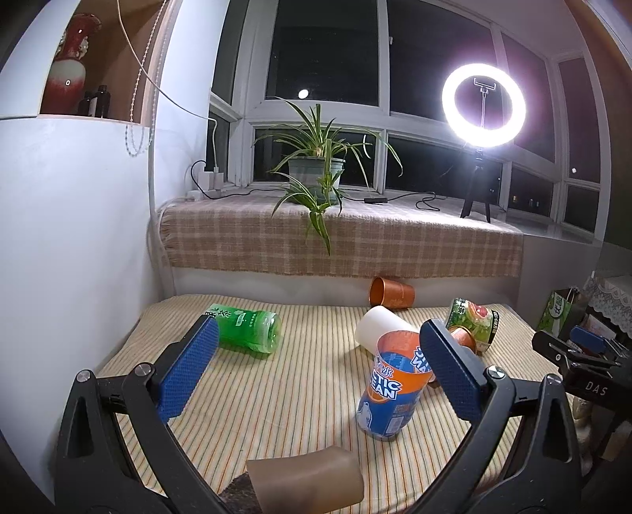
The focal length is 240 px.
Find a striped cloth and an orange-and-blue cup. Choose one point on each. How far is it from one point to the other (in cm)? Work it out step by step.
Striped cloth: at (231, 234), depth ~ 47.8 cm
Orange-and-blue cup: at (400, 373), depth ~ 18.0 cm
Gap in the image plane ~ 28.2 cm
Depth gap = 47.8 - 18.0 = 29.8 cm
Total distance = sqrt(gap in the image plane**2 + depth gap**2) = sqrt(28.2**2 + 29.8**2) = 41.0 cm
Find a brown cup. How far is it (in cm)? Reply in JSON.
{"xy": [387, 293], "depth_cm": 46.9}
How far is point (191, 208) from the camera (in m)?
0.477
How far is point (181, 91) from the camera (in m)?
0.469
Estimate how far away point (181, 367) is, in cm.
7.1
